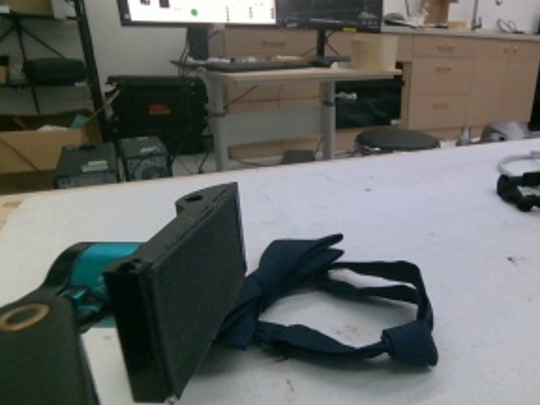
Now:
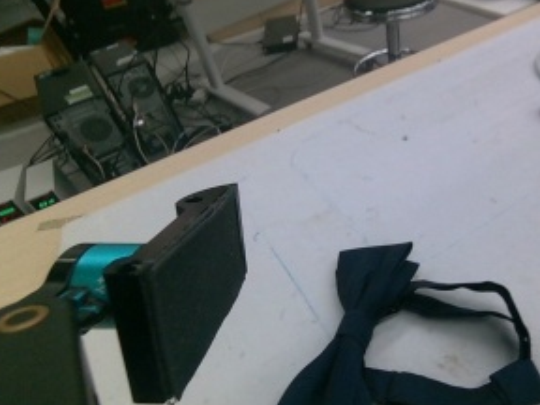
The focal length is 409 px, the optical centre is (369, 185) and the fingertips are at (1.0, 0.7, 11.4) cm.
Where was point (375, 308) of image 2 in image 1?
[285, 275]
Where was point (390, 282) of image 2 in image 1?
[309, 257]
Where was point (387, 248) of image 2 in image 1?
[317, 239]
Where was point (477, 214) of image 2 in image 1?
[413, 240]
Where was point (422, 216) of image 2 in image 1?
[362, 235]
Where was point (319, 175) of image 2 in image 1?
[281, 199]
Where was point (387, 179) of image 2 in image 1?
[340, 209]
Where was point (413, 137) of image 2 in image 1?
[375, 190]
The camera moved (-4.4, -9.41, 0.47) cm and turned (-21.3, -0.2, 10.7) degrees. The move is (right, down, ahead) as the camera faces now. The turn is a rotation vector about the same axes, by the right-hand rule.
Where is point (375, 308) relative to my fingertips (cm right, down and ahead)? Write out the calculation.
Match in image 1: (285, 275)
Lens distortion: small
With the camera's turn undone = (285, 275) rotated by (21.3, 0.2, -10.7) degrees = (292, 136)
Shift in y = 136 - 308 = -172 px
Pixels from centre = 136 - 185 = -49 px
Depth = (focal length × move down - pixels from centre × move ahead) / shift = (409 × (-9.41) - (-49) × 0.47) / (-172) = (-3848.69 - (-23.03)) / (-172) = -3825.66 / (-172) = 22.2 cm
Right of the camera = (x - centre x) × depth / focal length = (375 - 369) × 22.2 / 409 = 0.3 cm
Down from the camera = (y - centre y) × depth / focal length = (308 - 185) × 22.2 / 409 = 6.7 cm
From the fingertips = (right, down, depth) - fingertips = (0.3, 6.7, 22.2) - (1.0, 0.7, 11.4) = (-0.7, 6.0, 10.8) cm
Between the fingers? no
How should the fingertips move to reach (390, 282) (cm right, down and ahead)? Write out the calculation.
Match in image 1: (309, 257)
Lens distortion: small
With the camera's turn undone = (309, 257) rotated by (21.3, 0.2, -10.7) degrees = (311, 114)
Shift in y = 114 - 282 = -168 px
Pixels from centre = 114 - 185 = -71 px
Depth = (focal length × move down - pixels from centre × move ahead) / shift = (409 × (-9.41) - (-71) × 0.47) / (-168) = (-3848.69 - (-33.37)) / (-168) = -3815.32 / (-168) = 22.7 cm
Right of the camera = (x - centre x) × depth / focal length = (390 - 369) × 22.7 / 409 = 1.2 cm
Down from the camera = (y - centre y) × depth / focal length = (282 - 185) × 22.7 / 409 = 5.4 cm
From the fingertips = (right, down, depth) - fingertips = (1.2, 5.4, 22.7) - (1.0, 0.7, 11.4) = (0.2, 4.7, 11.3) cm
Between the fingers? no
